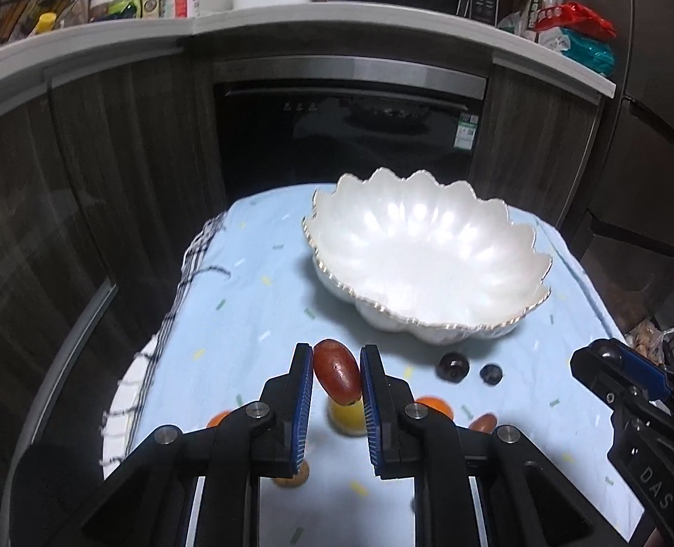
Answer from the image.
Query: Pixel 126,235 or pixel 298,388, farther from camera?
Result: My answer is pixel 126,235.
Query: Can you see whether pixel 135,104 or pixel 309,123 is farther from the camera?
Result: Pixel 309,123.
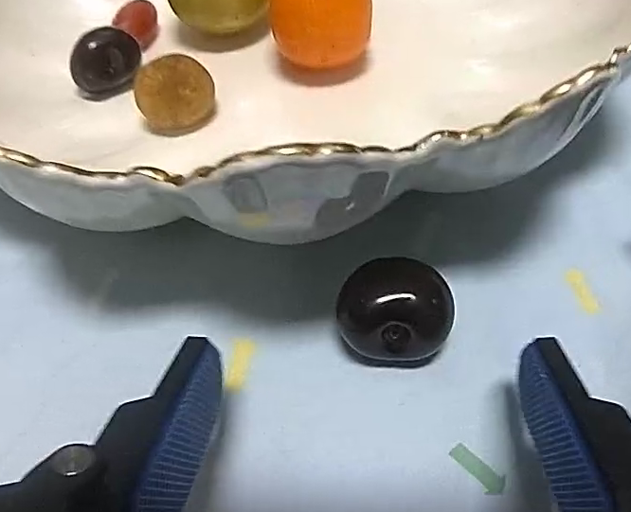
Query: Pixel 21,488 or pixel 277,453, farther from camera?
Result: My answer is pixel 277,453.
